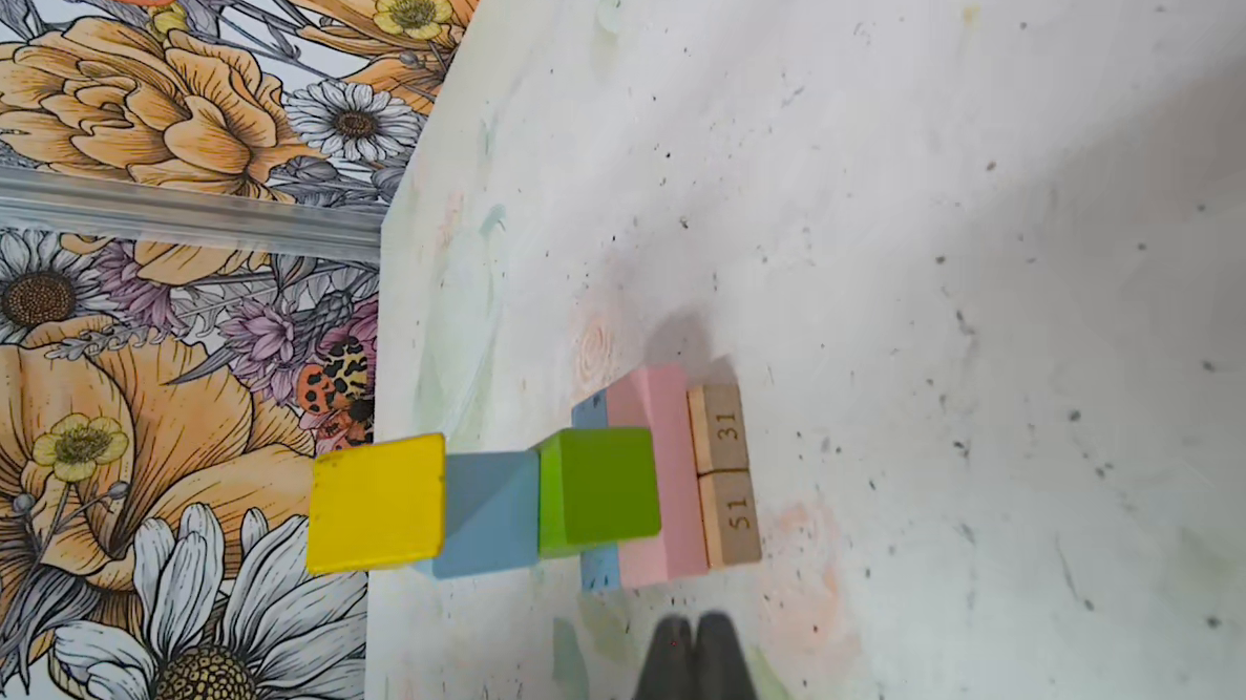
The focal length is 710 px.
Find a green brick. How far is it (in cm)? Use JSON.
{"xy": [596, 466], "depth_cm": 19.9}
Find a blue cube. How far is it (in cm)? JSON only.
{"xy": [491, 480], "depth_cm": 19.7}
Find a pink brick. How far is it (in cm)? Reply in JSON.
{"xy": [645, 401], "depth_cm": 21.8}
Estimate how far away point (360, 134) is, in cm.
71.8
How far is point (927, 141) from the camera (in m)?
0.174
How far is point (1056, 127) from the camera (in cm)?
14.6
